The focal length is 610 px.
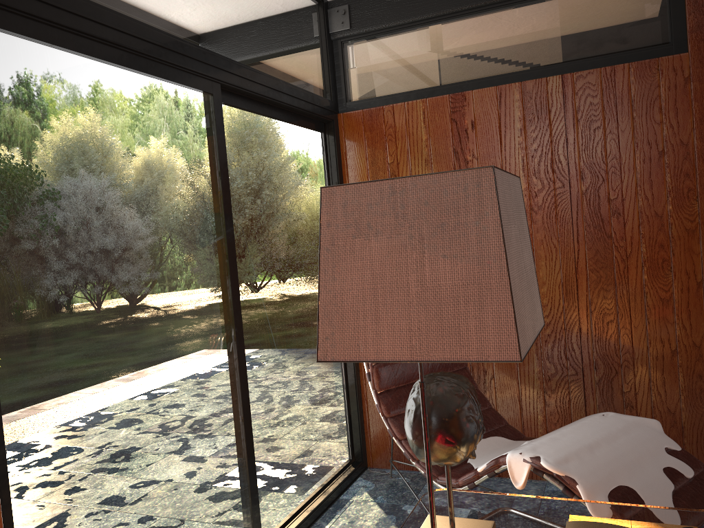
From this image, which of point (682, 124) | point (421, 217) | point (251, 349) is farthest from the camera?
point (682, 124)

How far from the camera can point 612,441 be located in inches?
80.7

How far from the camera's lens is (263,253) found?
2.66m

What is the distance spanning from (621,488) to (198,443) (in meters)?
1.37

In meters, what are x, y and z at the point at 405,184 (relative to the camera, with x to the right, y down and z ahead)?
(0.08, -0.12, 0.91)

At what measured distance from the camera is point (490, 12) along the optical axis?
3012 mm

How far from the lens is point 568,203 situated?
2.90m

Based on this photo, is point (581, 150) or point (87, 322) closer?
point (87, 322)

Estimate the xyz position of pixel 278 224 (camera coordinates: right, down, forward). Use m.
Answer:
(-0.34, -0.18, 2.79)

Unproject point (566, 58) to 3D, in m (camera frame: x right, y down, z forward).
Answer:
(1.02, -0.98, 2.89)

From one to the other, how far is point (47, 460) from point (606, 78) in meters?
2.68

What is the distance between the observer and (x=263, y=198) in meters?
2.69

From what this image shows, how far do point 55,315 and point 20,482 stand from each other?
41 cm

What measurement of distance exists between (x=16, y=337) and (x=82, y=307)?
215mm

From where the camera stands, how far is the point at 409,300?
90 centimetres

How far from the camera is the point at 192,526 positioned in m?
2.04

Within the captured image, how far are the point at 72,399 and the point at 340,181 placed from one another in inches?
78.2

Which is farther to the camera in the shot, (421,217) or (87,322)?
(87,322)

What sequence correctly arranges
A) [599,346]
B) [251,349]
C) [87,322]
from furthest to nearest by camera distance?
[599,346]
[251,349]
[87,322]

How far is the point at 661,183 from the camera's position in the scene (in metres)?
2.74

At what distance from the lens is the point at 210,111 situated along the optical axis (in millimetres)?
2288

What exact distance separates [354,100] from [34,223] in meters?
2.10
